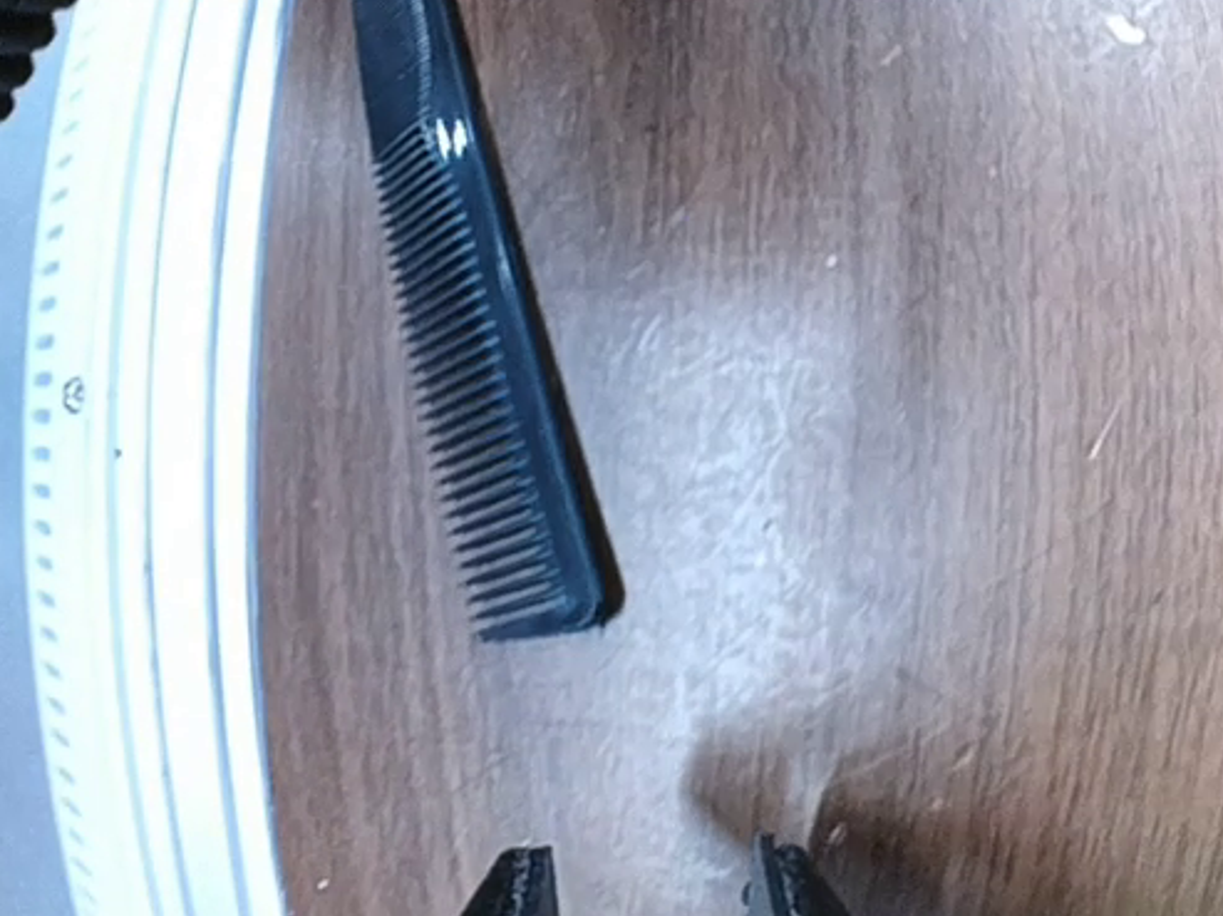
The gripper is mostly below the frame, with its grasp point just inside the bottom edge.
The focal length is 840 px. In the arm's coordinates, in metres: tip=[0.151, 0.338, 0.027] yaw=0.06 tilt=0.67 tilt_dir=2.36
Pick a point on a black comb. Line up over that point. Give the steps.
Black comb: at (507, 458)
Going straight down, the gripper lands at: (709, 836)
Offset right in the image ≈ -0.030 m
Offset up in the image ≈ 0.054 m
Image right, in the arm's axes = (cos(yaw), sin(yaw)) = (cos(0.06), sin(0.06)) = (0.998, 0.060)
Image up, in the arm's axes = (-sin(yaw), cos(yaw)) = (-0.060, 0.998)
Move = offset right · image right + offset up · image up = -0.030 · (0.998, 0.060) + 0.054 · (-0.060, 0.998) = (-0.033, 0.052) m
Goal = tip + move = (0.151, 0.338) + (-0.033, 0.052) = (0.118, 0.390) m
Length of the move = √((-0.033)² + 0.052²) = 0.062 m
Lined up already (within 0.02 m)? 0.062 ≥ 0.02, so no
